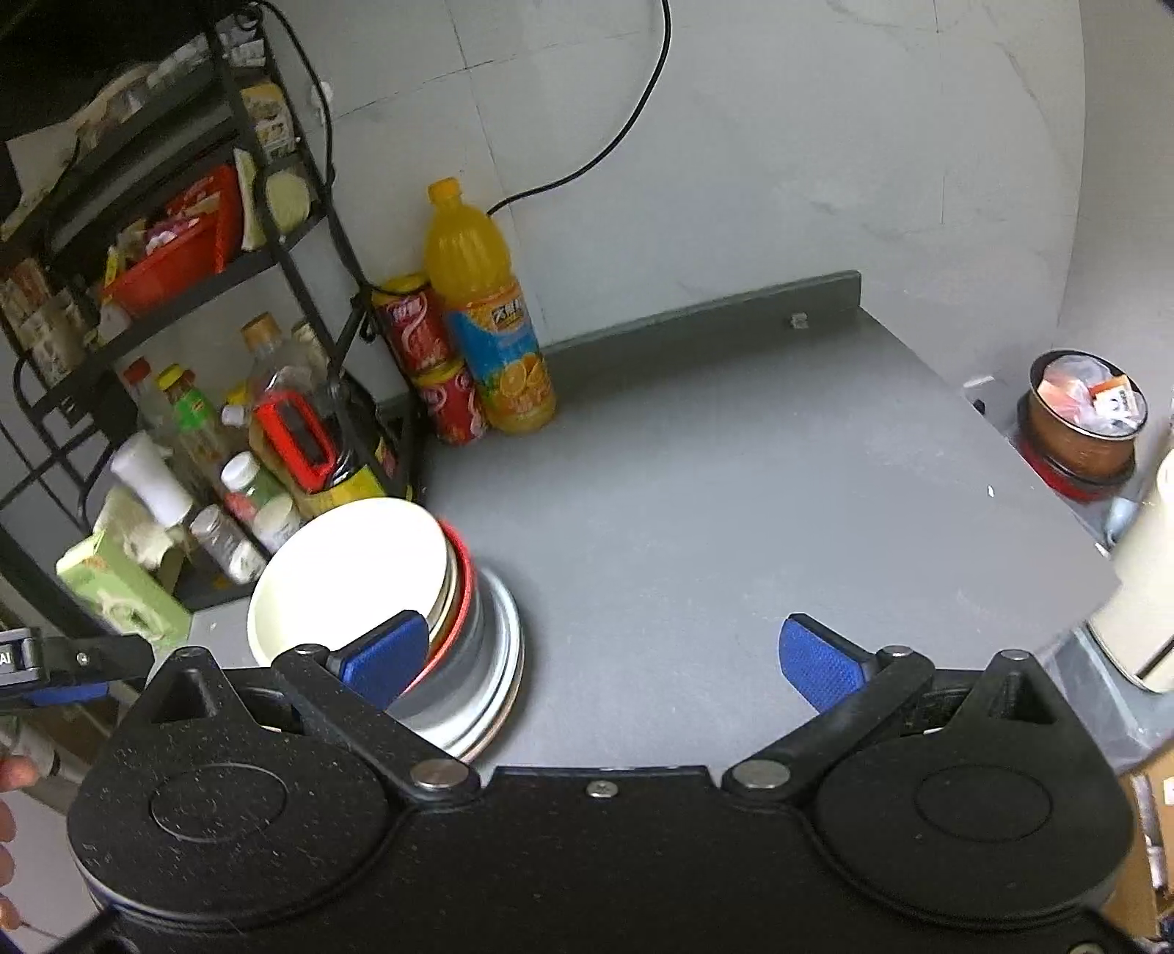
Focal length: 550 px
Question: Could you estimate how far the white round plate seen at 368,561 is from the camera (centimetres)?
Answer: 35.4cm

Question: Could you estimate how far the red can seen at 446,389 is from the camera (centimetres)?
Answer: 56.7cm

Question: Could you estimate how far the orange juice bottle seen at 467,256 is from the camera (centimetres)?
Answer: 46.5cm

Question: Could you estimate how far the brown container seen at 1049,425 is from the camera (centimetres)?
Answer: 62.0cm

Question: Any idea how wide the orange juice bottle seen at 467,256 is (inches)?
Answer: 3.1in

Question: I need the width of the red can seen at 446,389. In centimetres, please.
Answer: 5.8cm

